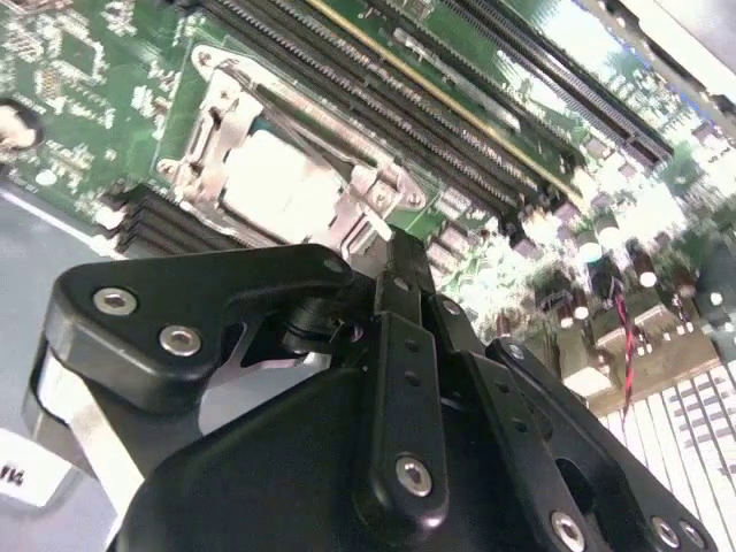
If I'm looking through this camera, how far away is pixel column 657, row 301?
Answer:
18.1 cm
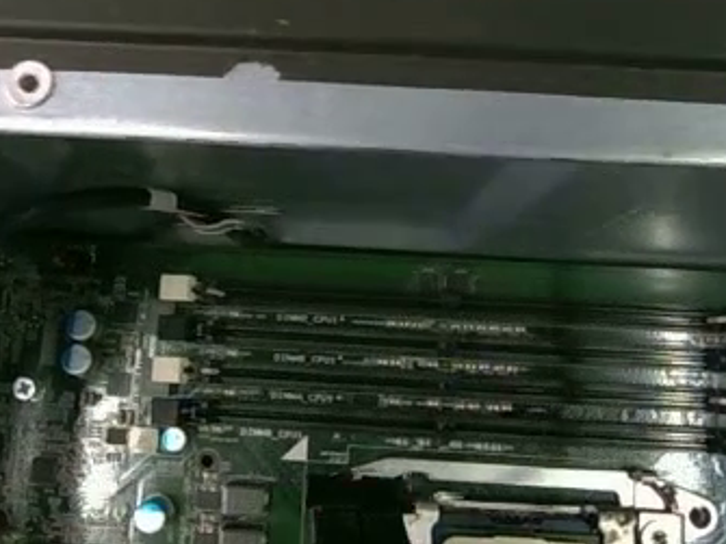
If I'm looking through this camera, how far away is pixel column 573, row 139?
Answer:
8.7 cm
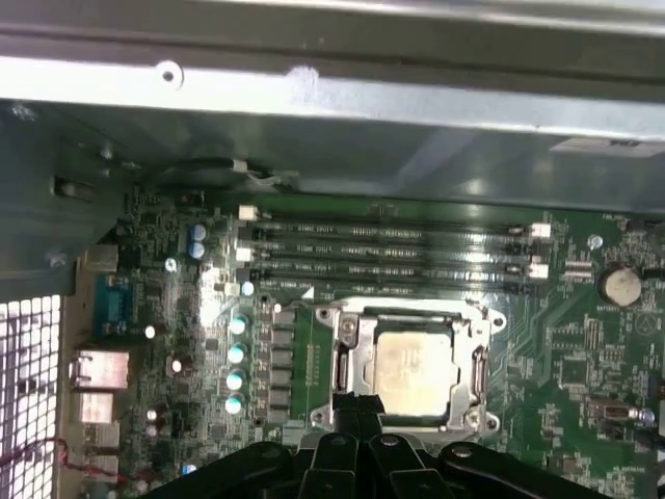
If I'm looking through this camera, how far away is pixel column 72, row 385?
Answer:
18.8 cm
